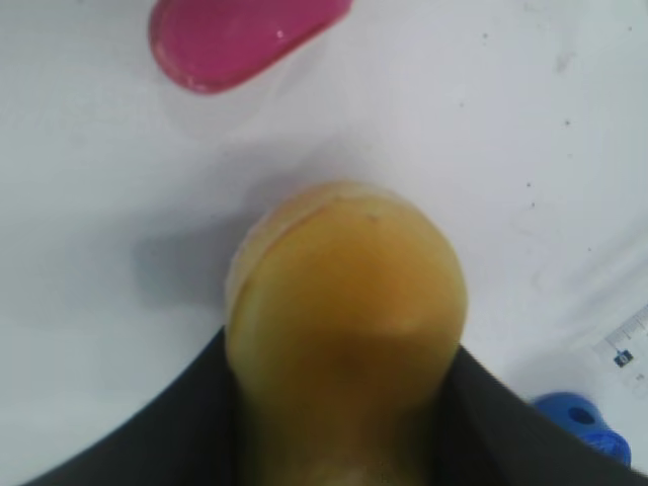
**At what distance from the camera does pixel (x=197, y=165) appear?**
roughly 12.6 cm

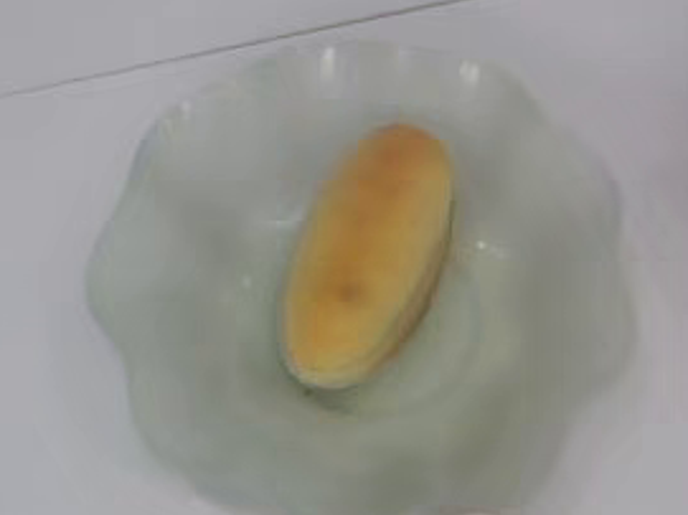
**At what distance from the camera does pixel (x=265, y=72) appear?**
roughly 54.8 cm

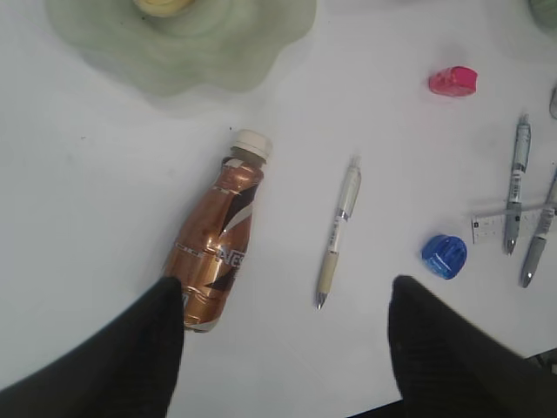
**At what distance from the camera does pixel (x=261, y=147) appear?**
roughly 35.2 cm

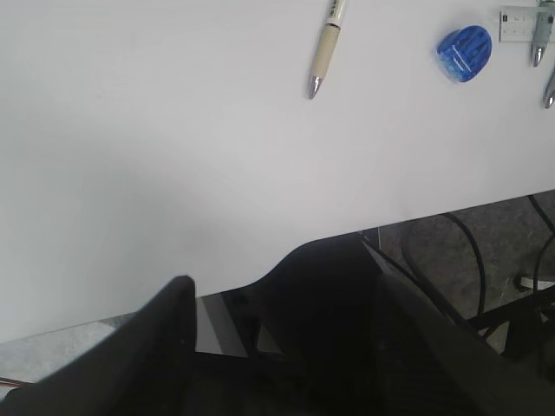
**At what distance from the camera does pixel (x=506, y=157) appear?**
roughly 38.8 cm

